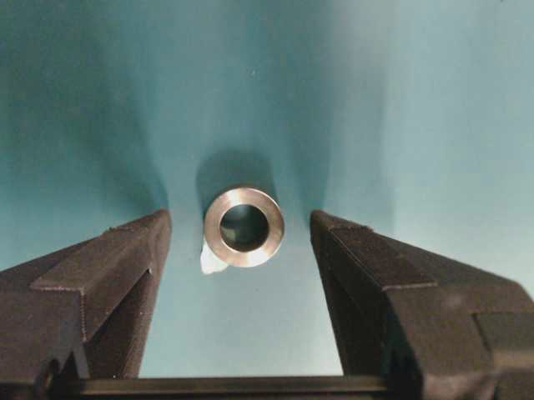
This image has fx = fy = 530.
distance from camera to the washer? Tell me briefly.
Answer: About 163mm.
distance from camera to the tabletop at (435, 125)? Tell me briefly.
Answer: About 159mm.
Is the washer's width bigger than 10mm?
Answer: yep
How far is it from the tabletop over to the washer at (244, 227)? Answer in a sentence.
Answer: It's about 65mm.
